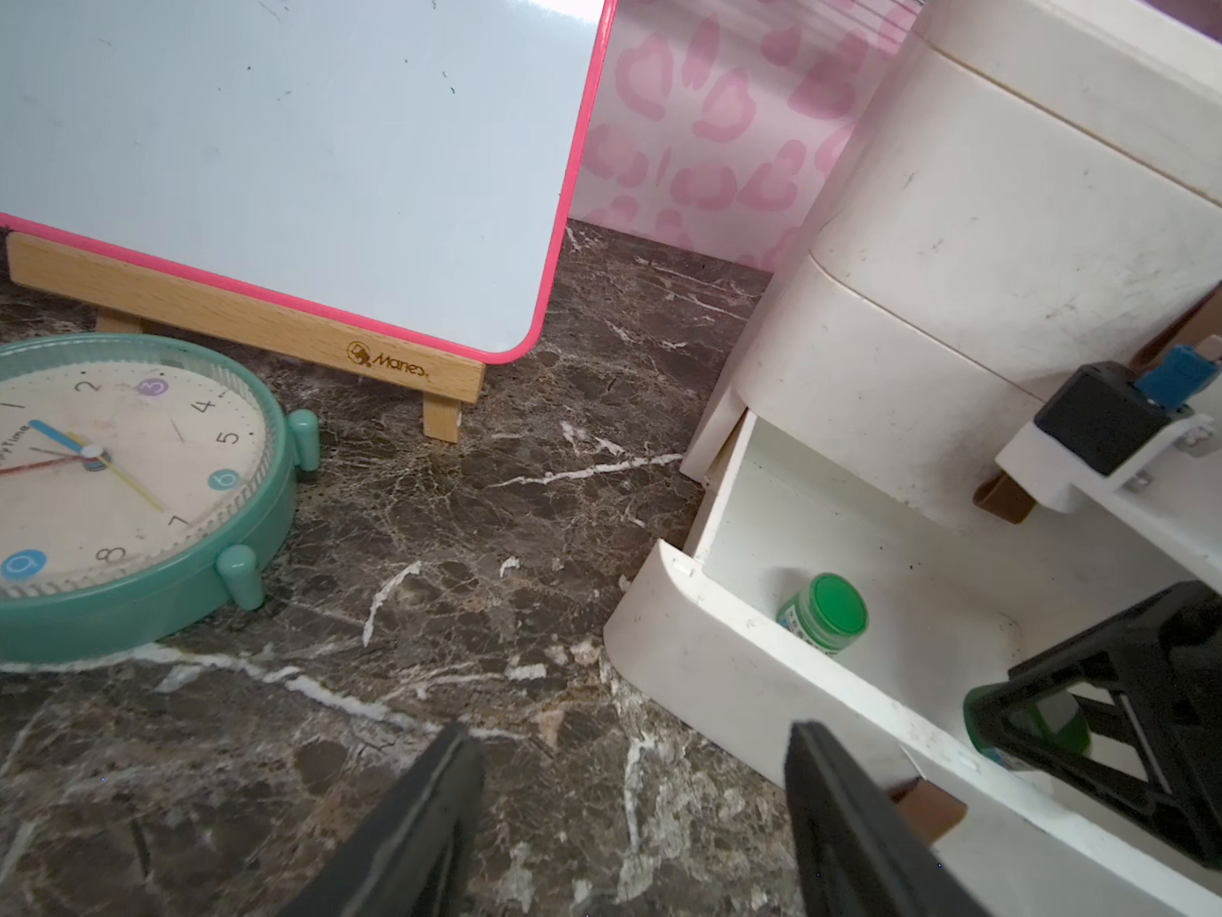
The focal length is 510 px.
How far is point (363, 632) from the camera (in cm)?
21.6
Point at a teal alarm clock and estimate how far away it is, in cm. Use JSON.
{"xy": [114, 456], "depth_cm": 19.7}
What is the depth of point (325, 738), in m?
0.189
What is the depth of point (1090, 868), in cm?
18.0
